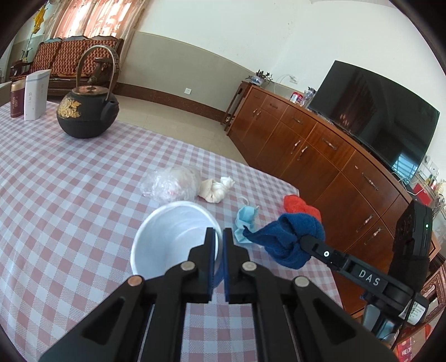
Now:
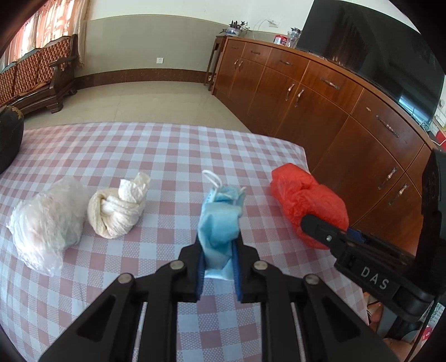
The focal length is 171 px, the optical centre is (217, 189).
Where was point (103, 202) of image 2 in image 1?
[213, 183]
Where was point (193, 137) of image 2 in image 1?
[238, 168]
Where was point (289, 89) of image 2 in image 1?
[295, 144]
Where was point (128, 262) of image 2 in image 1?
[219, 215]
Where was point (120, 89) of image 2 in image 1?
[147, 107]
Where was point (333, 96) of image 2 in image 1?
[330, 154]
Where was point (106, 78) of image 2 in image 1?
[136, 92]
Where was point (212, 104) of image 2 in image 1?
[226, 144]
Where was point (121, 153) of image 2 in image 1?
[201, 165]
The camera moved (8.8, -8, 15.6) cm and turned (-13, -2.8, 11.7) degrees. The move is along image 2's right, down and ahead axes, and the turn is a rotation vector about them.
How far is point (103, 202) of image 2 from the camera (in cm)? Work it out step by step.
Match in image 1: (213, 183)
Lens distortion: too large to triangulate
Estimated depth ≈ 11.0 cm
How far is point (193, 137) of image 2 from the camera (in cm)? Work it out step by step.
Match in image 1: (238, 168)
Lens distortion: small
Without the rotation = (238, 168) rotated by (13, 2.8, -11.7) degrees = (239, 122)
Parallax in x = 239 - 193 = 46 px
Pixels from centre = 239 - 217 = 22 px
Depth = (focal length * move right - pixels from centre * move ahead) / parallax = (171 * 8.8 - 22 * 15.6) / 46 = (1504.8 - 343.2) / 46 = 1161.6 / 46 = 25.3 cm
